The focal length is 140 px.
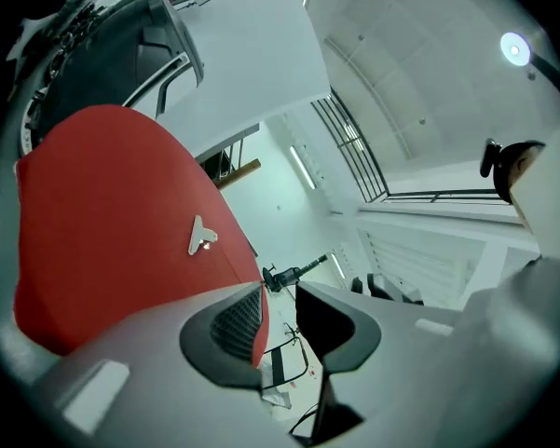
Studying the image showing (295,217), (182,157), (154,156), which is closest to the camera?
(154,156)

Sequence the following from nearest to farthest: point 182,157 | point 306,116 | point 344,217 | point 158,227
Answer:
point 158,227
point 182,157
point 306,116
point 344,217

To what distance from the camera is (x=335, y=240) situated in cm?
434.1

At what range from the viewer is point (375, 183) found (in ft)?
9.850

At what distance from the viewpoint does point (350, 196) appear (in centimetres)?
292.4

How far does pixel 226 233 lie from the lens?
2.349ft

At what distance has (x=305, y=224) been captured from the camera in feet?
13.732

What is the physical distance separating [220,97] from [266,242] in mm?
3705

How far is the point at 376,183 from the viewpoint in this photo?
2.961m

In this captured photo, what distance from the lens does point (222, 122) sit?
919 millimetres

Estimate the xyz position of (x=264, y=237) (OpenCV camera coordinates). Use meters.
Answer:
(-0.472, 0.420, 4.162)

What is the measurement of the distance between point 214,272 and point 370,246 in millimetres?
3537

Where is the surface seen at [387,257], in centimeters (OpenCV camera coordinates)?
(233.2, 75.6, 261.2)

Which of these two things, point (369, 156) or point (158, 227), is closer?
point (158, 227)

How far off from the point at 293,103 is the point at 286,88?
0.170m

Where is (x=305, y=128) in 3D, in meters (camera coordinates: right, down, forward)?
(0.557, -2.072, 2.662)

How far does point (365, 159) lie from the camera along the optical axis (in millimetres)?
2884

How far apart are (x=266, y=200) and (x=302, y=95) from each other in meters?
3.101

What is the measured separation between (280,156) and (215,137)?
315.8cm

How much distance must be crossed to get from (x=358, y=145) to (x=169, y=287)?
3900 millimetres

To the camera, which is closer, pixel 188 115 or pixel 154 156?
pixel 154 156

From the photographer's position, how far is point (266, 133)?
3591 millimetres

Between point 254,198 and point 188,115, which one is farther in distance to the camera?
point 254,198
